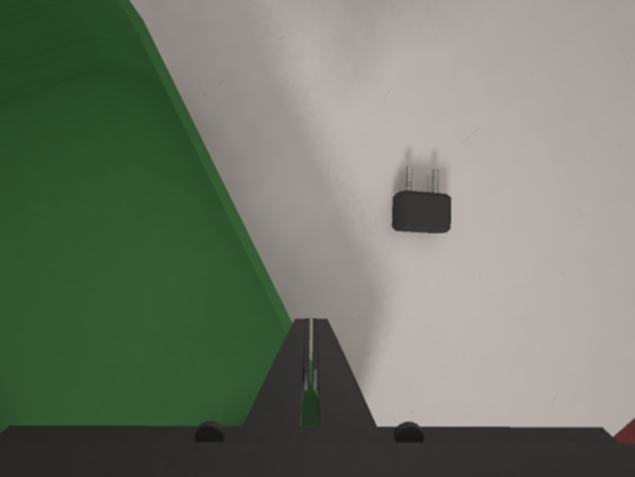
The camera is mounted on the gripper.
The bin @ column 119, row 237 is how far from the camera? Tell me briefly.
Maybe 19.3 cm.
ok so the spot at column 206, row 231 and the spot at column 460, row 271, which one is further away from the camera in this shot
Answer in a sentence.
The spot at column 460, row 271 is farther.
Give me the depth of the charger @ column 422, row 208. Answer in a sentence.
The camera is 20.9 cm from the charger @ column 422, row 208.
Looking at this photo, what's the depth of the spot at column 367, row 170? Tell me briefly.
Maybe 22.5 cm.
